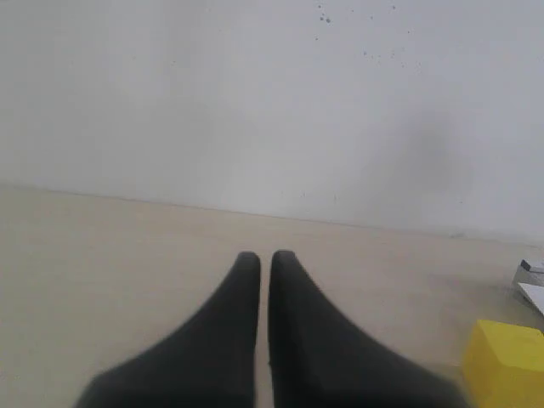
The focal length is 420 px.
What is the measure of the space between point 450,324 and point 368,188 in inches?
10.72

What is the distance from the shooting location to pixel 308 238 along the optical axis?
66.2 cm

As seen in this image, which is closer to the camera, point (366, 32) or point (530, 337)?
point (530, 337)

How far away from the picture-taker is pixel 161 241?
1.944ft

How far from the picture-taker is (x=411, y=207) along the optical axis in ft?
2.397

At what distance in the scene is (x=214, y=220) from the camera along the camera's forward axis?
0.680 meters

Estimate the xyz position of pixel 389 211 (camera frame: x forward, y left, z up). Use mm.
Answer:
(731, -208, -45)

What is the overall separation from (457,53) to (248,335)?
0.678 meters

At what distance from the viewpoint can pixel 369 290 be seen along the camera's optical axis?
544mm

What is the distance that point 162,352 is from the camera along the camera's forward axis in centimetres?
6.5

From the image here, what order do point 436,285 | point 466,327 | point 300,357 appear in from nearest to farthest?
1. point 300,357
2. point 466,327
3. point 436,285

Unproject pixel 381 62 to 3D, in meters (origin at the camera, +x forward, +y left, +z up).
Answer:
(0.645, -0.170, 0.189)

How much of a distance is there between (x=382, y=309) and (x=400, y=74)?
35.9 centimetres

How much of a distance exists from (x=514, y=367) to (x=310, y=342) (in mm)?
371

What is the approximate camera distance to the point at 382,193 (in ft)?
2.361

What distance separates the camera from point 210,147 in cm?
68.5

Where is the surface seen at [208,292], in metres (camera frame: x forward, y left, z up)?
(0.492, 0.072, -0.126)

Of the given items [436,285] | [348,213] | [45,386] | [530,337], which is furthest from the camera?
[348,213]

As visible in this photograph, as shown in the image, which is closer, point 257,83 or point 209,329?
point 209,329

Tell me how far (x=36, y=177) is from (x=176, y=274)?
1.129 feet

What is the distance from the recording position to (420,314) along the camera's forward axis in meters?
0.510

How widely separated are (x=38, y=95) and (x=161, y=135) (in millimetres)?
192

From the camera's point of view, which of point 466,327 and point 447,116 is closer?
point 466,327
